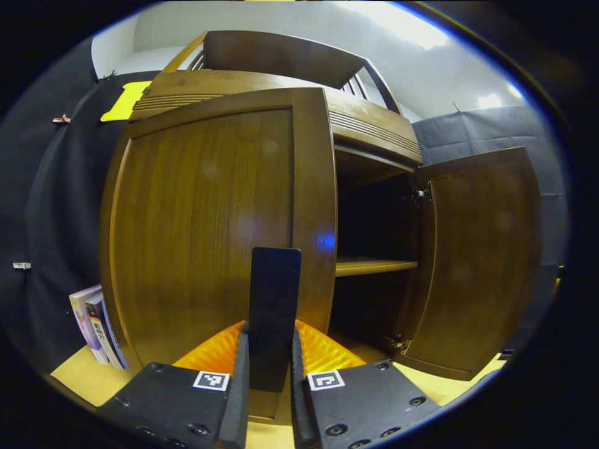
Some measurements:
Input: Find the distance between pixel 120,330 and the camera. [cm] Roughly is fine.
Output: ~16 cm.
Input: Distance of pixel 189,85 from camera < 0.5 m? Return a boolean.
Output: True
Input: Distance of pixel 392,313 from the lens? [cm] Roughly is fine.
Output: ~43 cm.
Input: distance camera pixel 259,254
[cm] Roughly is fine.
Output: ~11 cm.
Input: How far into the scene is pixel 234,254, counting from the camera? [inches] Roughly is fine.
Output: ~7 in.
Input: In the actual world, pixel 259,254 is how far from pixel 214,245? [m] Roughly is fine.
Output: ~0.07 m.
